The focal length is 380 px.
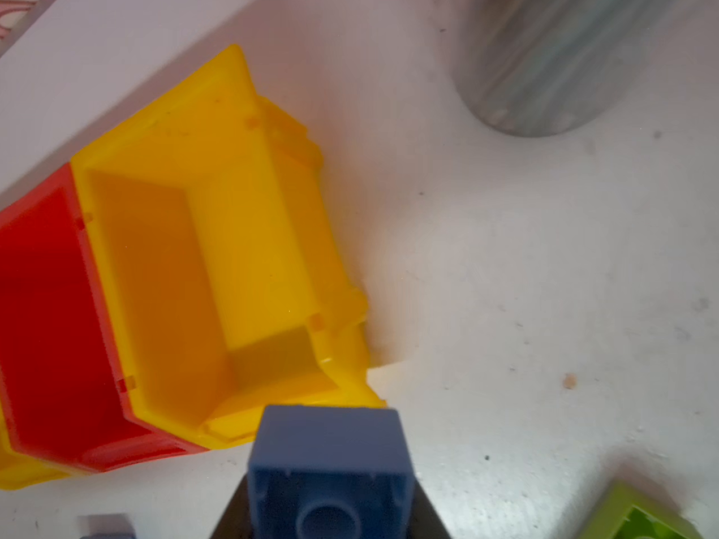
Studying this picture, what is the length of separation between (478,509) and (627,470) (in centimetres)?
7.7

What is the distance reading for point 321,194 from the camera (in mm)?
239

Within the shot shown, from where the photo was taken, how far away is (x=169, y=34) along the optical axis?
271 mm

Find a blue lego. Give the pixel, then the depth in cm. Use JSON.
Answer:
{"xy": [329, 524], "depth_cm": 7.2}

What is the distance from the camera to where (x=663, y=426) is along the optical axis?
0.645 feet

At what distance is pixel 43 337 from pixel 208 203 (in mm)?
155

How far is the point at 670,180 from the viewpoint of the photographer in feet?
0.628

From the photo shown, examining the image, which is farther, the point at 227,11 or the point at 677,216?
the point at 227,11

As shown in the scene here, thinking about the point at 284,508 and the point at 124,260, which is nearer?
the point at 284,508

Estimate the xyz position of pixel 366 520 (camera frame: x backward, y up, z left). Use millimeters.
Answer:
(-73, -45, -1)

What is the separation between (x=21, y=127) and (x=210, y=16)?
0.225m

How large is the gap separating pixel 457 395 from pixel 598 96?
0.500ft

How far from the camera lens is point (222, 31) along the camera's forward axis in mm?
257

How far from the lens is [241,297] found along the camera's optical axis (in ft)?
0.838

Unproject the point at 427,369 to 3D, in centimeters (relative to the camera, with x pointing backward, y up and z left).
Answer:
(-22.7, -5.5, -3.8)

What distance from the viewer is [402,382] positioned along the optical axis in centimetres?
23.2

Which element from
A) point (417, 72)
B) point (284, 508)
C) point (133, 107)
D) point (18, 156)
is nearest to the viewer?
point (284, 508)

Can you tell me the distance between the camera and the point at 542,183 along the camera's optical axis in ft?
0.677
